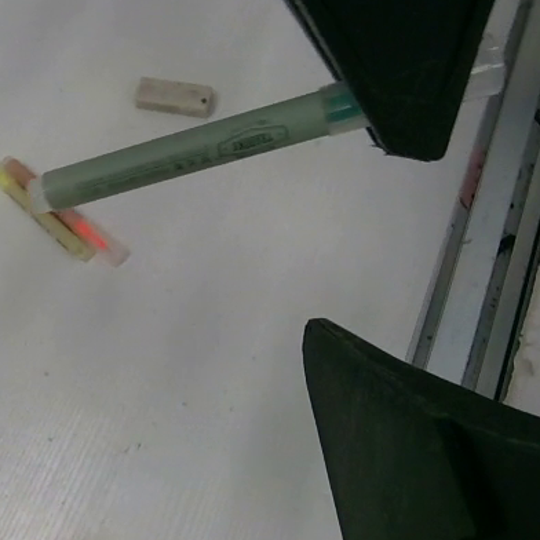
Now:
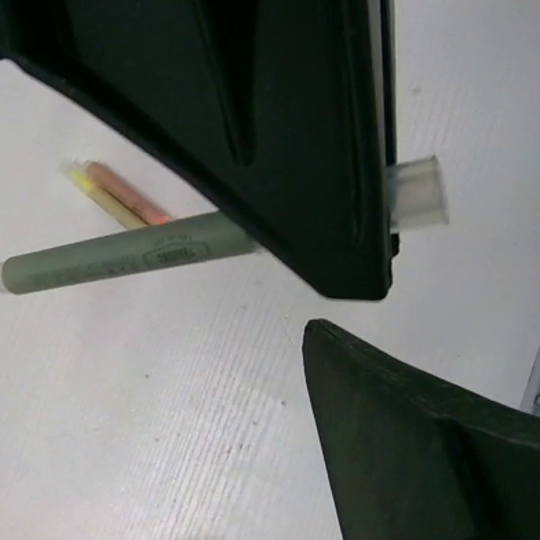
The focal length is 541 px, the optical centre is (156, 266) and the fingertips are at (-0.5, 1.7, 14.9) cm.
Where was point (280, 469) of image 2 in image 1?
[177, 470]
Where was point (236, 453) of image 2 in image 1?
[133, 454]
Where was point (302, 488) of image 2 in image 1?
[196, 489]
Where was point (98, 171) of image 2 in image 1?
[18, 169]
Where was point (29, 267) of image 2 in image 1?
[77, 175]
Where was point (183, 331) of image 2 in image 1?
[89, 330]
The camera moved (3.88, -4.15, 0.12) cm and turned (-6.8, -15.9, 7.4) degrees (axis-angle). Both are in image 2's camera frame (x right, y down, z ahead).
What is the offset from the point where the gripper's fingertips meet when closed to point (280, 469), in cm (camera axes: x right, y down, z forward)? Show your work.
Match in image 1: (177, 470)
Lens distortion: small
Without the rotation = (177, 470) rotated by (6.8, 15.9, -7.4) degrees = (352, 394)
Parallax in y = 394 - 469 = -75 px
Pixels from centre = 394 - 266 = 128 px
Depth = (focal length * move down - pixels from centre * move ahead) / parallax = (541 * (-4.15) - 128 * 0.12) / (-75) = (-2245.15 - 15.36) / (-75) = -2260.51 / (-75) = 30.1 cm
Right of the camera = (x - centre x) * depth / focal length = (280 - 156) * 30.1 / 541 = 6.9 cm
Down from the camera = (y - centre y) * depth / focal length = (469 - 266) * 30.1 / 541 = 11.3 cm
From the fingertips = (right, down, depth) - fingertips = (6.9, 11.3, 30.1) - (-0.5, 1.7, 14.9) = (7.4, 9.6, 15.2) cm
Between the fingers? no
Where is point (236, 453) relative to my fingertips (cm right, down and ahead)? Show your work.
Match in image 1: (133, 454)
Lens distortion: small
Without the rotation = (133, 454) rotated by (6.8, 15.9, -7.4) degrees = (304, 381)
Parallax in y = 381 - 453 = -72 px
Pixels from centre = 381 - 266 = 115 px
Depth = (focal length * move down - pixels from centre * move ahead) / parallax = (541 * (-4.15) - 115 * 0.12) / (-72) = (-2245.15 - 13.8) / (-72) = -2258.95 / (-72) = 31.4 cm
Right of the camera ~ 4.6 cm
Down from the camera ~ 11.0 cm
From the fingertips = (right, down, depth) - fingertips = (4.6, 11.0, 31.4) - (-0.5, 1.7, 14.9) = (5.1, 9.3, 16.5) cm
Between the fingers? no
